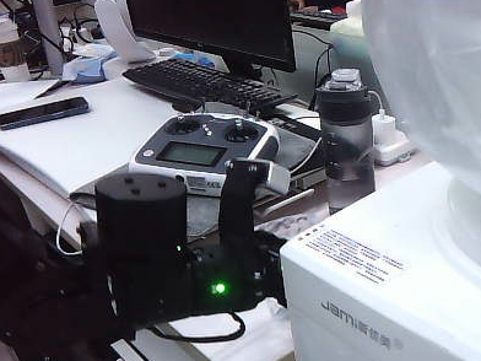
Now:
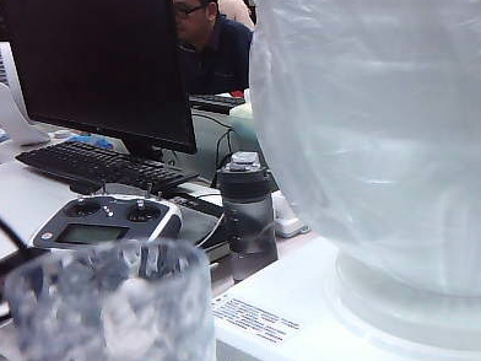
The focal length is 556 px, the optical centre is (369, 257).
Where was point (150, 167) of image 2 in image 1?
[249, 87]
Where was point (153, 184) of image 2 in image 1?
[252, 104]
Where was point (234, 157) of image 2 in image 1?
[335, 75]
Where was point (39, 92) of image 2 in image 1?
[144, 7]
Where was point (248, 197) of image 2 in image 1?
[347, 119]
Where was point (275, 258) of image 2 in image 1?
[373, 187]
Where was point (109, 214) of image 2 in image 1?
[208, 133]
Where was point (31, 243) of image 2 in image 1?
[133, 160]
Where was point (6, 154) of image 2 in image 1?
[115, 70]
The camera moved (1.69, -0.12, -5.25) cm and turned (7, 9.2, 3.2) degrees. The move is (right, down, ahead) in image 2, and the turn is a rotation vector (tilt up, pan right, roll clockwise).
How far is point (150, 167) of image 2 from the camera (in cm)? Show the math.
Match in image 1: (249, 87)
Lens distortion: small
Without the rotation = (249, 87) rotated by (-7, -9.2, -3.2) degrees = (149, 162)
Disparity in y = 162 − 167 = -5 px, too small to triangulate
Depth by eye ≈ 111.6 cm
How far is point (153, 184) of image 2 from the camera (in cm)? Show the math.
Match in image 1: (252, 104)
Lens distortion: small
Without the rotation = (252, 104) rotated by (-7, -9.2, -3.2) degrees = (152, 179)
Disparity in y = 179 − 184 = -5 px, too small to triangulate
Depth by eye ≈ 102.6 cm
